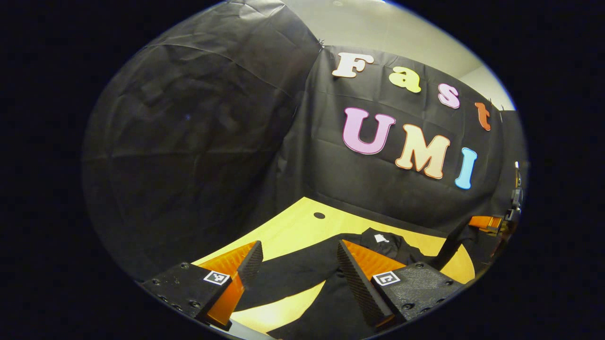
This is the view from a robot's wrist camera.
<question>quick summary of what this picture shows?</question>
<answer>An open black and orange gripper over a table with a black garment on it, in front of a black backdrop reading "Fast UMI".</answer>
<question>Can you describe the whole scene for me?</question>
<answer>A fisheye view shows a light wooden table with a black garment spread over it, and black fabric hung behind. Colorful letters on the fabric spell "Fast UMI". Two black and orange gripper fingers with small square markers reach in from the bottom.</answer>
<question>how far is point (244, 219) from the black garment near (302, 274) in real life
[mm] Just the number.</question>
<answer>636</answer>
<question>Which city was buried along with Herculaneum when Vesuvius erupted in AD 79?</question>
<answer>Pompeii</answer>
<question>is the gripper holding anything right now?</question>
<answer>It doesn't look like it; the jaws are open, with the black garment on the table between and behind them.</answer>
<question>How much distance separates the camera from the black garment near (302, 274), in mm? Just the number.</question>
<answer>286</answer>
